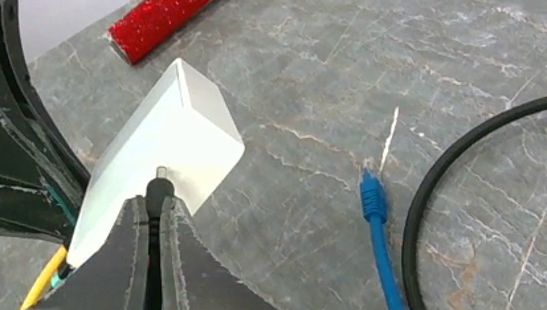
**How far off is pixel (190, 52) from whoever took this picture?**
49.3 cm.

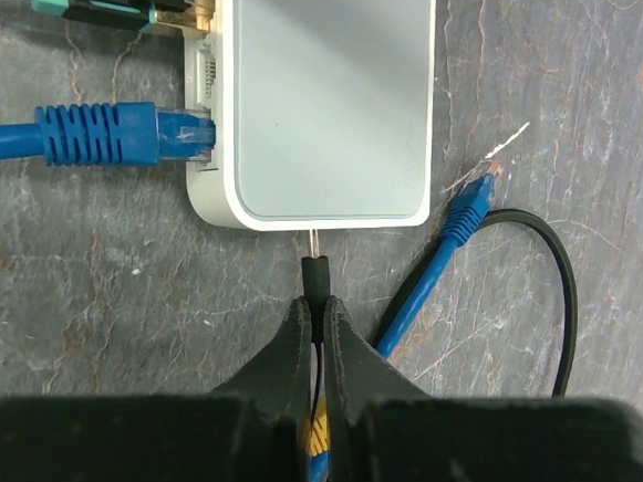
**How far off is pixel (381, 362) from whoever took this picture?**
9.2 cm.

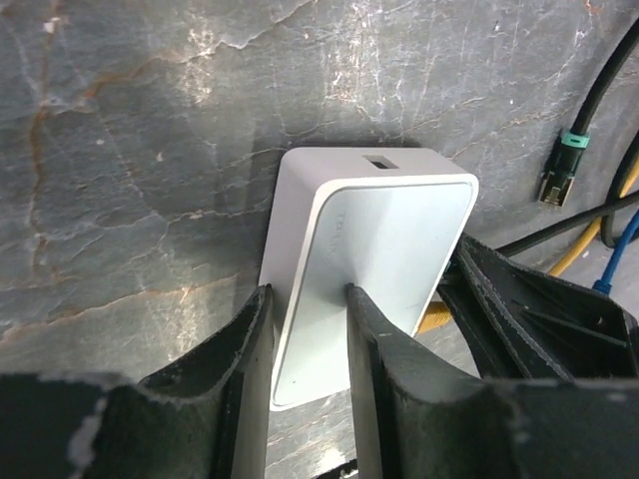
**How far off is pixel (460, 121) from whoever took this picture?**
16.9 cm.

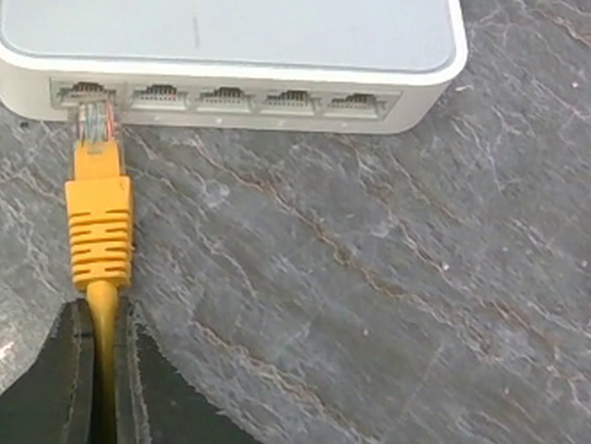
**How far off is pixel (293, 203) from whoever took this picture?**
17.8 cm.

